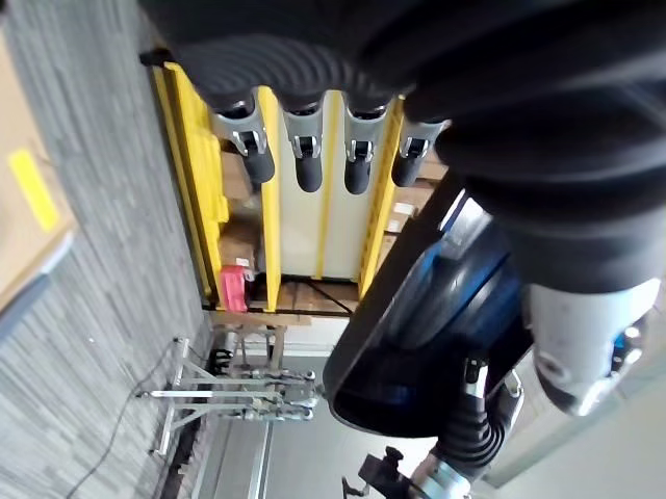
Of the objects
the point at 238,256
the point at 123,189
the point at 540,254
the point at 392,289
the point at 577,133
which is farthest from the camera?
the point at 238,256

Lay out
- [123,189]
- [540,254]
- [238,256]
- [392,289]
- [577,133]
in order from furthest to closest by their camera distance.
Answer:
[238,256]
[123,189]
[392,289]
[540,254]
[577,133]

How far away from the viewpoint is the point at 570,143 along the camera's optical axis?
5.7 centimetres

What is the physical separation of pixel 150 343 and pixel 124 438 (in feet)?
1.55

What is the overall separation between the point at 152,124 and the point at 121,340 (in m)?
1.05

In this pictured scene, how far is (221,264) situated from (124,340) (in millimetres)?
865

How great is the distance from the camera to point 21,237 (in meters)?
0.38

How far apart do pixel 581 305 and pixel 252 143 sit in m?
0.14

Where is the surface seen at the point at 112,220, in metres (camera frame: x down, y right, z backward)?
(-0.201, -0.958, -1.382)

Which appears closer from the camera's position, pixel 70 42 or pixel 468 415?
pixel 468 415

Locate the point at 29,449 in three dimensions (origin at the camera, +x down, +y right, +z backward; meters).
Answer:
(0.594, -1.015, -1.055)

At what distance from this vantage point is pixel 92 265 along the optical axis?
1.28 metres

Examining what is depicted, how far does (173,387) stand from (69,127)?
1.59 metres

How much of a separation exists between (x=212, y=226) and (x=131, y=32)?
1.05 meters

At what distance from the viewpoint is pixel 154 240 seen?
1746 millimetres

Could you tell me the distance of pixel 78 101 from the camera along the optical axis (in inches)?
44.14

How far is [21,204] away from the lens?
0.37 m

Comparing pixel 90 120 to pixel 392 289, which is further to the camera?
pixel 90 120

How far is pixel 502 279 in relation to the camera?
0.914ft

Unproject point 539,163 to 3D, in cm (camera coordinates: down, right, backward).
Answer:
(-1.9, 3.6, -5.9)

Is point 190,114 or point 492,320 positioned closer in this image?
point 492,320

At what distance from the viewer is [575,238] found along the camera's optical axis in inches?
3.04

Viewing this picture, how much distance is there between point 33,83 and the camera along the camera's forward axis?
36.83 inches
